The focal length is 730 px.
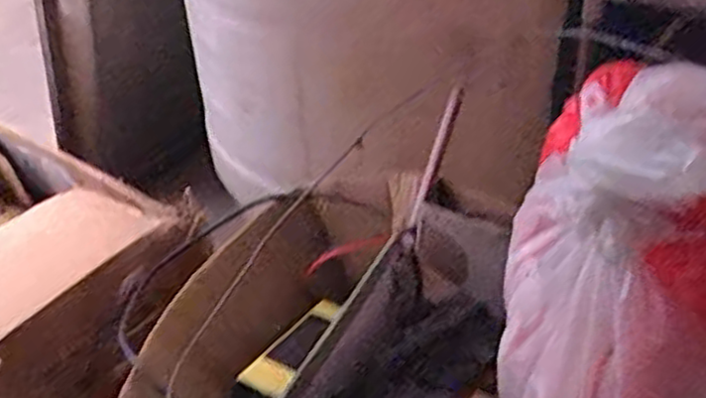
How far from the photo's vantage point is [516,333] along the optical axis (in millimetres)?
419

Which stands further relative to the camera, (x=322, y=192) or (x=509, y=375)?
(x=322, y=192)

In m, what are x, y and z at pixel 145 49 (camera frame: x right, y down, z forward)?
(-0.227, -0.163, 0.783)

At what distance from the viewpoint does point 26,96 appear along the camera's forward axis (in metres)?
1.634

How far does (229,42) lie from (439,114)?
0.198m

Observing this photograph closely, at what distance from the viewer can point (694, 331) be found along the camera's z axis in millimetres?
344

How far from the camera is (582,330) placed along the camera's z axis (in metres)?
0.361

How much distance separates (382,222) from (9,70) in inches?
53.13

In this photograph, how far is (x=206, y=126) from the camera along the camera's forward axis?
2.557 ft

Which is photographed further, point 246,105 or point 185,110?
point 185,110

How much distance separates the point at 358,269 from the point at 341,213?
1.98 inches

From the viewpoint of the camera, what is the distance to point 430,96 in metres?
0.582

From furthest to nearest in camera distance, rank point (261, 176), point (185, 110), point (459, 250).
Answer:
point (185, 110)
point (261, 176)
point (459, 250)

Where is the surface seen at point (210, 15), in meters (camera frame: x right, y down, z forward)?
(-0.127, -0.163, 0.640)

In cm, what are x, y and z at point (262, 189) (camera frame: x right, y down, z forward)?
(-9.1, -1.0, 71.6)

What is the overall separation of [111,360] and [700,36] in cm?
55.4

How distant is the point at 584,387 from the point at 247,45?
40.1cm

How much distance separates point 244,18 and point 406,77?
0.492 feet

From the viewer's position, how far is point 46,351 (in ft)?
1.981

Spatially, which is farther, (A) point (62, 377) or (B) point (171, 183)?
(B) point (171, 183)

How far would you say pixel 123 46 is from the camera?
2.607 ft

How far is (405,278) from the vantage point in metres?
0.572

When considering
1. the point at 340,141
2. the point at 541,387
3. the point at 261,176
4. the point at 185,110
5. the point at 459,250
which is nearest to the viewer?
the point at 541,387
